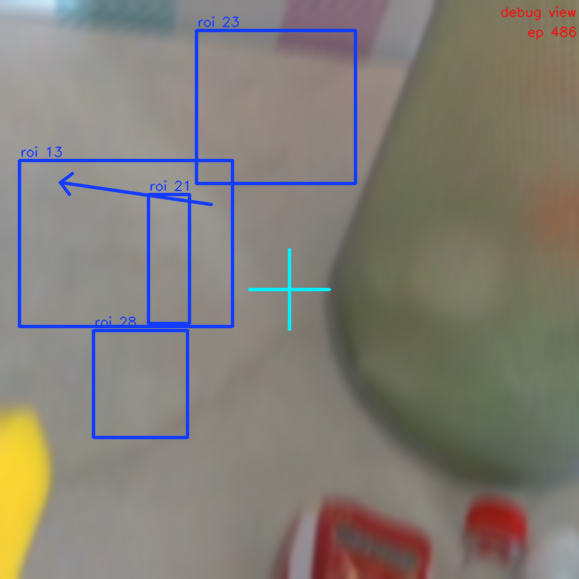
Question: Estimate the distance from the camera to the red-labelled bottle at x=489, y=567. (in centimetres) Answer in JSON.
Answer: {"value_cm": 32}

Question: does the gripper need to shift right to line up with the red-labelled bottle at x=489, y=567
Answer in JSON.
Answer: {"value": true}

